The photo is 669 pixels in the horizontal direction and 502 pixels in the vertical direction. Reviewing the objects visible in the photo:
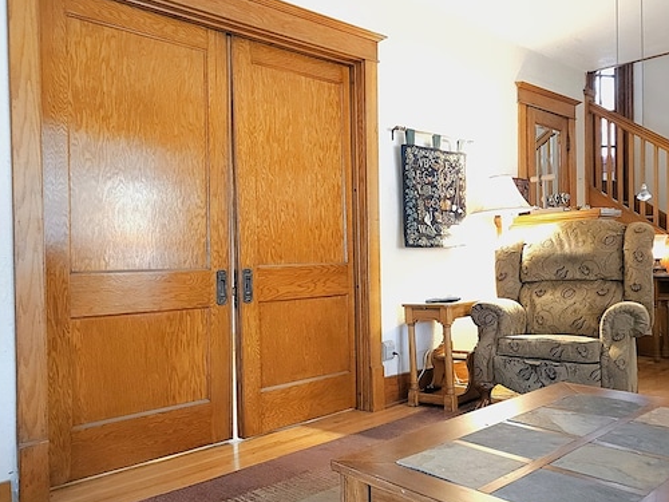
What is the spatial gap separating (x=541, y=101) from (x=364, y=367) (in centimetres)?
293

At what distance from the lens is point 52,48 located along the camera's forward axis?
2.41m

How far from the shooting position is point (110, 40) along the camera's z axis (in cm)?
258

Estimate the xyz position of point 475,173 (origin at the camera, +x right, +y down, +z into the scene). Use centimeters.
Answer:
(105, -58, 440)

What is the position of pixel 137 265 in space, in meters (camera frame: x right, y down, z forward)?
(-0.90, 0.07, 2.64)

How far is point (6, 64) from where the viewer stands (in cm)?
216

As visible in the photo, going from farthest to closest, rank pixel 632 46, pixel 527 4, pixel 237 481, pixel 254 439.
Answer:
1. pixel 632 46
2. pixel 527 4
3. pixel 254 439
4. pixel 237 481

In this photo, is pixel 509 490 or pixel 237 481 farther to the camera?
pixel 237 481

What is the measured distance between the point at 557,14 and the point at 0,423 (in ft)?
13.9

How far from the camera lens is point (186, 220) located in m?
2.81

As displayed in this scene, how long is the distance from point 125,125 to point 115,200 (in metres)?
0.34

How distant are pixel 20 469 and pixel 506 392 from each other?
9.93 ft

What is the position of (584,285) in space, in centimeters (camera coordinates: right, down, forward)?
(149, 21, 354)

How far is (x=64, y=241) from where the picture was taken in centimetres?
243

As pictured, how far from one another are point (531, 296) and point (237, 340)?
6.14 feet

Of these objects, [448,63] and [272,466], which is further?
[448,63]

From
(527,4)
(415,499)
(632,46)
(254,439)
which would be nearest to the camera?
(415,499)

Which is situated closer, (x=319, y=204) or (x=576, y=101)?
(x=319, y=204)

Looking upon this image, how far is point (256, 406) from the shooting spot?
9.97 feet

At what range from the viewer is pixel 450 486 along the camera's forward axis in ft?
4.05

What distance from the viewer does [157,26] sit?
8.96ft

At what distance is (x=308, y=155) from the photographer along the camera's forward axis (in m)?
3.36

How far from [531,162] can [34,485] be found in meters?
4.24
